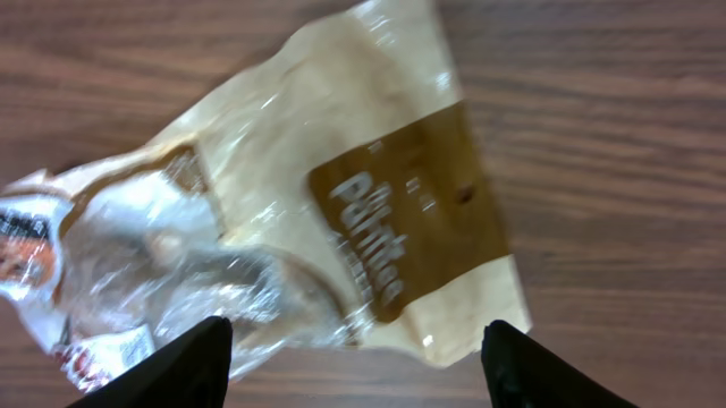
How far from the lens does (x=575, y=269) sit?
6.21 inches

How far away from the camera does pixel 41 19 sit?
0.142 m

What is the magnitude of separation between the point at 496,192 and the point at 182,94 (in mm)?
133

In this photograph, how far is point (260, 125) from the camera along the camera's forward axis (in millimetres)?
147

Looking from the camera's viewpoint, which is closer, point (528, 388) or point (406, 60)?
point (528, 388)

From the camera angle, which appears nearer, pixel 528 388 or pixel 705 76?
pixel 528 388

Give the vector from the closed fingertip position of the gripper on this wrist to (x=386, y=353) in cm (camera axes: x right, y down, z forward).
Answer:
(1.4, 4.4, 9.7)

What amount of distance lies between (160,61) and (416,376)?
0.192m

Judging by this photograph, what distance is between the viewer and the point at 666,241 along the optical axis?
0.148m

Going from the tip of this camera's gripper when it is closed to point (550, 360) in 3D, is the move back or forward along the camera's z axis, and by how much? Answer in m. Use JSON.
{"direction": "back", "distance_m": 0.026}

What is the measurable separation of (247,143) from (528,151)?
0.110 metres

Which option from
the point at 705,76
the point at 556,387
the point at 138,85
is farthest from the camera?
the point at 138,85

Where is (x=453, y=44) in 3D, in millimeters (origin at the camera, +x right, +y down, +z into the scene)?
(33, -55, 128)

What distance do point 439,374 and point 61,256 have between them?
0.630 feet

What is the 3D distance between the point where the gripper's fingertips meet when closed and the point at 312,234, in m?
0.064

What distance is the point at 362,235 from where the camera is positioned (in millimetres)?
151

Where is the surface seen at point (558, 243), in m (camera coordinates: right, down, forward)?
(0.084, 0.017, 0.154)

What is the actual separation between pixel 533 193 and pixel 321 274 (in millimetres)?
92

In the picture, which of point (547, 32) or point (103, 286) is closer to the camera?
point (547, 32)

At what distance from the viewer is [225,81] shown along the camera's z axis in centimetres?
14.3

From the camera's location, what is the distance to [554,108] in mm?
132

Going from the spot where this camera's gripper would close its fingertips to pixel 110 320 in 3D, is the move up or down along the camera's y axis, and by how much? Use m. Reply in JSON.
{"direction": "down", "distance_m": 0.020}

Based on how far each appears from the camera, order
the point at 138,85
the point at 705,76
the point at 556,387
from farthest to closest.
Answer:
1. the point at 138,85
2. the point at 705,76
3. the point at 556,387

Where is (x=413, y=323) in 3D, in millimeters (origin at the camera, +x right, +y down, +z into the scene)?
(24, 55, 167)

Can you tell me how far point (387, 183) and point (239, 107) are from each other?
2.59 inches

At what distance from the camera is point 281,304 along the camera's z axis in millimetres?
156

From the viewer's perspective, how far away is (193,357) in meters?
0.075
